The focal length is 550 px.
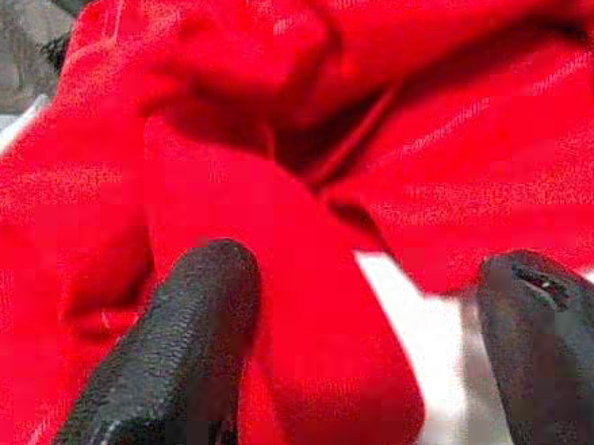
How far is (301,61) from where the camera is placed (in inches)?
5.01

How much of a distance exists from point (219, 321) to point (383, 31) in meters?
0.080

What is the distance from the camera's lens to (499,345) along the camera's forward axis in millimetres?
90

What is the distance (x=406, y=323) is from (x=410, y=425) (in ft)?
0.064

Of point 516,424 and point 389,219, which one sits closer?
point 516,424

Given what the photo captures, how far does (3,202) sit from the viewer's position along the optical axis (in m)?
0.135

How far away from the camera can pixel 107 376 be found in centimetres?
6.5

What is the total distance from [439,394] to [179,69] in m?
0.093

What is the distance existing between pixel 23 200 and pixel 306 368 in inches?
3.15

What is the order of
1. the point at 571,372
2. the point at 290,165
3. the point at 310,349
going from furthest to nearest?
the point at 290,165, the point at 310,349, the point at 571,372

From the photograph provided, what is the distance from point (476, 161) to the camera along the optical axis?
0.417 feet

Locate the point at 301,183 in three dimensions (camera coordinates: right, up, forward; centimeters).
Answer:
(0.1, 0.9, 13.1)

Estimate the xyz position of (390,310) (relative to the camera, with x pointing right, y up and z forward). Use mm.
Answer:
(19, -18, 114)

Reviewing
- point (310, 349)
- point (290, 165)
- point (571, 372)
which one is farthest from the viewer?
point (290, 165)

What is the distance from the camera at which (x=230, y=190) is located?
123mm

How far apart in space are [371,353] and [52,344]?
72 millimetres

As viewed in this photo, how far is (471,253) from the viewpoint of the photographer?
112 millimetres

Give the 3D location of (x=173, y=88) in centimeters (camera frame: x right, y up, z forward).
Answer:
(-3.0, 3.2, 13.4)

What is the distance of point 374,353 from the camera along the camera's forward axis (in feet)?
0.349

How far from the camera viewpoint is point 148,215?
0.125m

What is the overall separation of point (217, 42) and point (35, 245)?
6.4 cm

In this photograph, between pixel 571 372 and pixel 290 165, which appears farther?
pixel 290 165
